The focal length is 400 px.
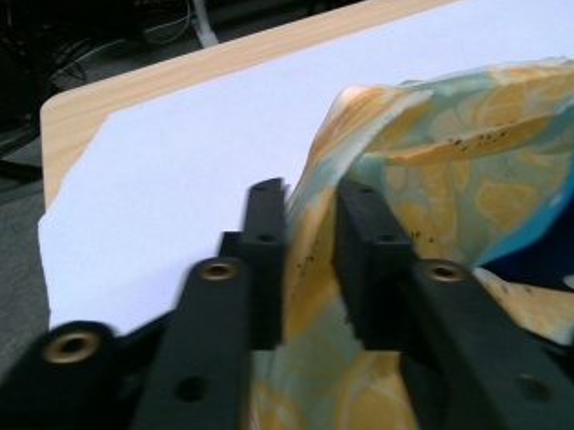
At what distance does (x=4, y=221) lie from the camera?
3.723ft

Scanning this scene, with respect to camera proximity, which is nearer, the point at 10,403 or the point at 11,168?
the point at 10,403

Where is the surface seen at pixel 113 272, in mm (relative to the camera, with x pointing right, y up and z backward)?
(-114, -38, -260)

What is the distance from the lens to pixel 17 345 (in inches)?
35.66

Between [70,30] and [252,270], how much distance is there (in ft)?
6.421

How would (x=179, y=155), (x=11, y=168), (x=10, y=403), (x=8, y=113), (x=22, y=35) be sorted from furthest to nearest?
(x=22, y=35) → (x=8, y=113) → (x=11, y=168) → (x=179, y=155) → (x=10, y=403)

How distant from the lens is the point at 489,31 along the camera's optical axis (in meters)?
0.396

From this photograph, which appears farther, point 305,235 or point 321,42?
point 321,42

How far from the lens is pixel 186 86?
0.400 metres

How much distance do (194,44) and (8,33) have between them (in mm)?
674

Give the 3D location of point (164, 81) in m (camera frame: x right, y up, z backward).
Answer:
(-0.128, 0.140, -0.412)

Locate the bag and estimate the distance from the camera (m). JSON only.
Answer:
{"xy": [447, 159], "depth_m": 0.139}

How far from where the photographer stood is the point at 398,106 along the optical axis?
13.4 cm

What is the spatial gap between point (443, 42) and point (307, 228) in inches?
14.23

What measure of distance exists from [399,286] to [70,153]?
1.183ft

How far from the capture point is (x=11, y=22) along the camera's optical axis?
4.905ft

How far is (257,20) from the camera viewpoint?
1.731 meters

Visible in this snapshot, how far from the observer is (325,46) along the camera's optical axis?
40.3 centimetres
